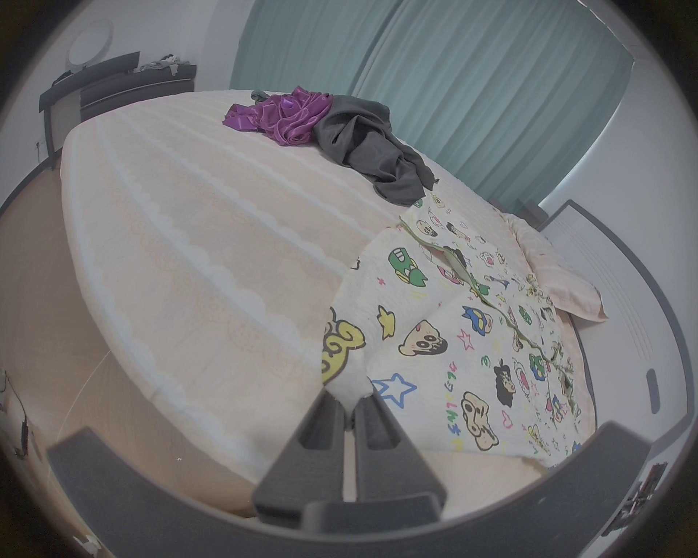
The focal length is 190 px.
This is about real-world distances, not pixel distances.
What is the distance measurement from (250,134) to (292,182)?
0.195 m

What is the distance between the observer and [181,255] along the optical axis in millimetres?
113

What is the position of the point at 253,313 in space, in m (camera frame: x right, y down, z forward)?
(-0.063, 0.023, 0.116)

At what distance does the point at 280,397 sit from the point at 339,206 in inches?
8.43

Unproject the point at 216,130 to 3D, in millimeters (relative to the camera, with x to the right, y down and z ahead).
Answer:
(-250, -281, 251)

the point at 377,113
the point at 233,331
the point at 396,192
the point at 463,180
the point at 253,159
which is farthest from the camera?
the point at 463,180

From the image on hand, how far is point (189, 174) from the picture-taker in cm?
16.3

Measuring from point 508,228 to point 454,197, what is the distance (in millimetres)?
429

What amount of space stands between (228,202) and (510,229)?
1.078 meters

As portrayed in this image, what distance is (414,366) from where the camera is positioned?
0.125 m

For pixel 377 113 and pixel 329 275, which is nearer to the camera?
pixel 329 275

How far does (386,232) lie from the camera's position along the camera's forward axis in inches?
9.11

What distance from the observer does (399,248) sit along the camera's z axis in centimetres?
21.0

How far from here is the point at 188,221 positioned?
130 millimetres

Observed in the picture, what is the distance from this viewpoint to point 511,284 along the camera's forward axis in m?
0.314

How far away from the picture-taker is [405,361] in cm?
12.6

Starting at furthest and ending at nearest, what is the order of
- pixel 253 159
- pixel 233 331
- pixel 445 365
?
1. pixel 253 159
2. pixel 445 365
3. pixel 233 331

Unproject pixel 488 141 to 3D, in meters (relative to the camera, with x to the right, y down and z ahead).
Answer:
(1.028, -1.011, 0.987)

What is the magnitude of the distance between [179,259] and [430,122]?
165.5 centimetres

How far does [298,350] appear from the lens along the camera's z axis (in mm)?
115

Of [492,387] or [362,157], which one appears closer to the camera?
[492,387]

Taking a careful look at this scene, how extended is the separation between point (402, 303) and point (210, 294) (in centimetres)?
14.7
